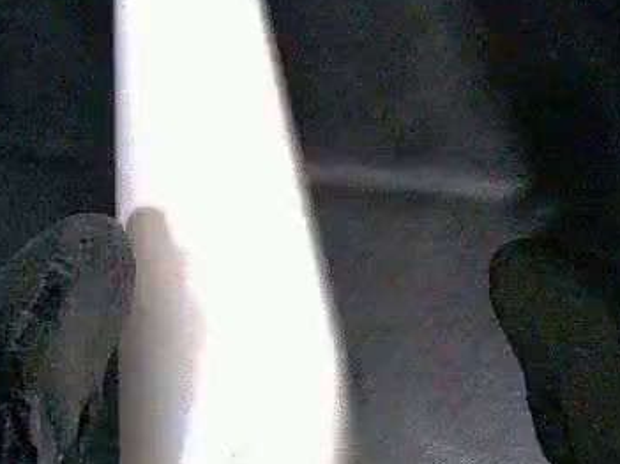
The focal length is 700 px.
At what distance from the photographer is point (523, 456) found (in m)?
0.15

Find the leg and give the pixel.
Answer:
(195,44)

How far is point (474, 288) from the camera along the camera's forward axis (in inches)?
6.45

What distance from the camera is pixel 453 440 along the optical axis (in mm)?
145

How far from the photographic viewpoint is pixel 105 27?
0.18m
